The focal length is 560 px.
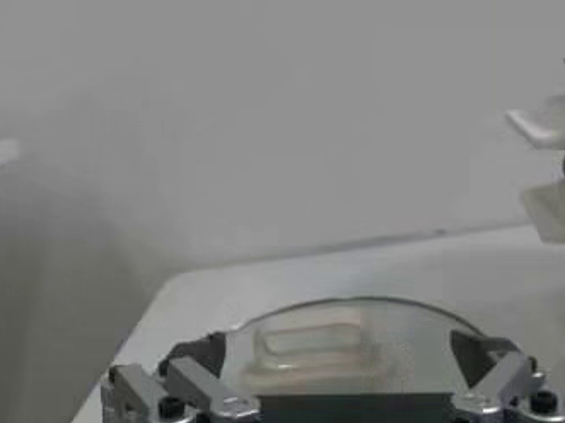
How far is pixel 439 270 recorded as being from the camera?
0.588 metres

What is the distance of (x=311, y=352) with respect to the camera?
0.408 meters

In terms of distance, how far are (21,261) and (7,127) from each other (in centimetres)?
18.2

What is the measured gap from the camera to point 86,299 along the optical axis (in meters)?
0.769

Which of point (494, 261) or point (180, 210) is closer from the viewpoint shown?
point (494, 261)

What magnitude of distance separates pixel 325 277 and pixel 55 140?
1.201 feet

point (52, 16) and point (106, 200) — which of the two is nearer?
point (52, 16)

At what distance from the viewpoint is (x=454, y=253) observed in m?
0.619

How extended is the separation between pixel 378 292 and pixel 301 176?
0.177 m

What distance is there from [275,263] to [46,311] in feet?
1.104

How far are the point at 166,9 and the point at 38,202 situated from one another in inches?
11.67

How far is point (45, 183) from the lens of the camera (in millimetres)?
716

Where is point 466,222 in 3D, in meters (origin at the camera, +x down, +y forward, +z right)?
(0.013, 0.666, 0.223)

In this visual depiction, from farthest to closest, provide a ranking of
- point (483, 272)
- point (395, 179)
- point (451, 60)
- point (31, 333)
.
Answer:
point (31, 333)
point (395, 179)
point (451, 60)
point (483, 272)

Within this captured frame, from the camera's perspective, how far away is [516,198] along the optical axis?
0.649 m

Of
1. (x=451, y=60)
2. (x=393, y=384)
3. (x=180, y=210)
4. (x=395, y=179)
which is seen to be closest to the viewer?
(x=393, y=384)

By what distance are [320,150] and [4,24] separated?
1.272 feet

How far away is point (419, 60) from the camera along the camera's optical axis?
0.609 meters

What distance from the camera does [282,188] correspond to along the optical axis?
26.78 inches

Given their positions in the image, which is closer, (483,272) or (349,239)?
(483,272)

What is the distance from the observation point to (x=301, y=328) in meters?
0.402

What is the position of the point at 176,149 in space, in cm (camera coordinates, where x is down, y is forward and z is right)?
(-7.5, 67.9, -12.6)

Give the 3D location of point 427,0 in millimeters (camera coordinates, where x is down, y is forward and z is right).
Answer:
(-224, 587, 155)
